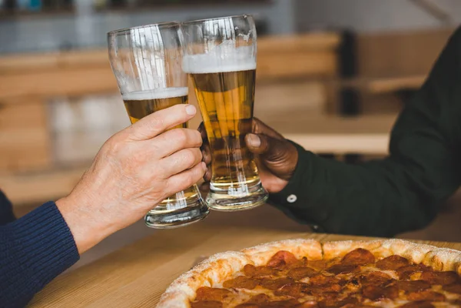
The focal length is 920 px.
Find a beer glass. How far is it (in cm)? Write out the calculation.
Pixel: (155, 93)
Endpoints: (140, 27), (180, 225)
Size in the image = sqrt((180 - 140)^2 + (225 - 27)^2) = 202 px
Real size: about 19.8 cm
Distance = focal length * real size / size in the image = 920 * 19.8 / 202 = 90.2 cm
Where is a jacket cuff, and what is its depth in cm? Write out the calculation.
Pixel: (300, 194)
Endpoints: (296, 143), (303, 223)
Size in the image = sqrt((303 - 296)^2 + (223 - 143)^2) = 80 px
Real size: about 9.8 cm
Distance = focal length * real size / size in the image = 920 * 9.8 / 80 = 112.7 cm
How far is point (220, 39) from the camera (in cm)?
90.7
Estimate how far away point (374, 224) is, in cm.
117.4
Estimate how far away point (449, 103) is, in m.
1.245
